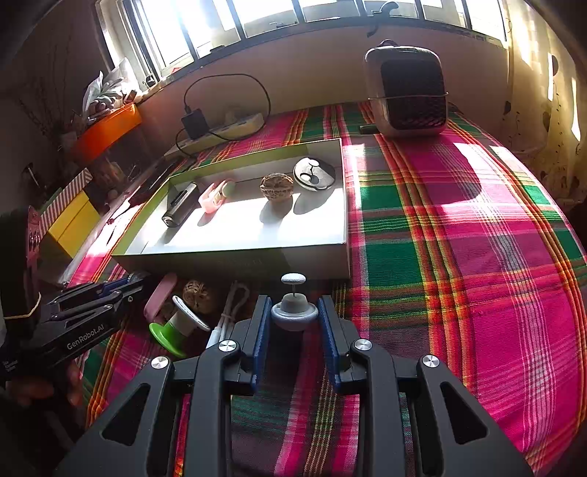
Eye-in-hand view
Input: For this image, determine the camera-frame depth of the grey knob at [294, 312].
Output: Approximately 0.108m.
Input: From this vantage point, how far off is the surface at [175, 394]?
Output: Approximately 0.060m.
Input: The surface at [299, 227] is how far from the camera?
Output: Approximately 0.191m.
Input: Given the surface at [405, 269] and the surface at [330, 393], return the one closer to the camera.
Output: The surface at [330, 393].
